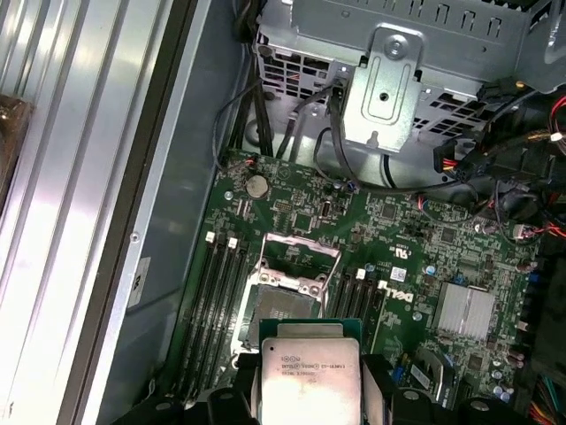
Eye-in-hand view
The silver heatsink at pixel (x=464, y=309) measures 4.5 cm across.
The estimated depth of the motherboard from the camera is 31.9 cm.
